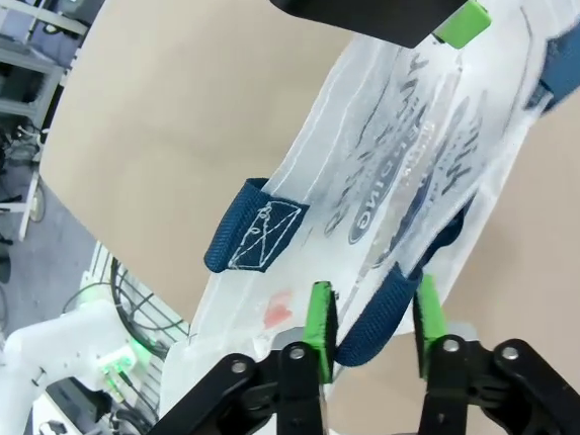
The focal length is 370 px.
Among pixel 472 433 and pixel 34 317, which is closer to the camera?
pixel 472 433

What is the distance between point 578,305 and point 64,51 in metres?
2.001

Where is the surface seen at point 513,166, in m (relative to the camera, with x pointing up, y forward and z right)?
(0.050, 0.312, 0.217)

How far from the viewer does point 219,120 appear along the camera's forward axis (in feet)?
1.448

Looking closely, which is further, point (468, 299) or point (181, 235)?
point (181, 235)

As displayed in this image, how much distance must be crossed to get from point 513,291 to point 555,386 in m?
0.278

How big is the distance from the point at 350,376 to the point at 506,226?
0.220m

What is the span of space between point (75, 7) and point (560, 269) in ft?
5.441

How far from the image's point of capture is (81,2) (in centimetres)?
113.1

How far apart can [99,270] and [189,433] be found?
0.700 m

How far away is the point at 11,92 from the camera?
4.458 ft

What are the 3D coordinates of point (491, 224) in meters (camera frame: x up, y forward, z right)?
(-0.006, 0.319, 0.193)

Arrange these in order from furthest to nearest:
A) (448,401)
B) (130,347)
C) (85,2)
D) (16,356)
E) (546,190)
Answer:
(85,2), (130,347), (16,356), (546,190), (448,401)

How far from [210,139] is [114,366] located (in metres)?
0.458

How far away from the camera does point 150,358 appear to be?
0.609m

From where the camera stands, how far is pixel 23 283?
5.698 feet

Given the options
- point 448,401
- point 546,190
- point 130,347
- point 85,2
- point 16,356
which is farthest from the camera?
point 85,2

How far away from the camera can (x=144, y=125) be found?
488 mm

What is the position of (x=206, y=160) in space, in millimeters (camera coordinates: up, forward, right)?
(70, 444, -102)

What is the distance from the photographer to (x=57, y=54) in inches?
57.00

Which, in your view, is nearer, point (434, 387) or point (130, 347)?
point (434, 387)

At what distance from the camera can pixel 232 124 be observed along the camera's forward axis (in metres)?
0.434

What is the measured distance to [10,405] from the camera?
1.274ft
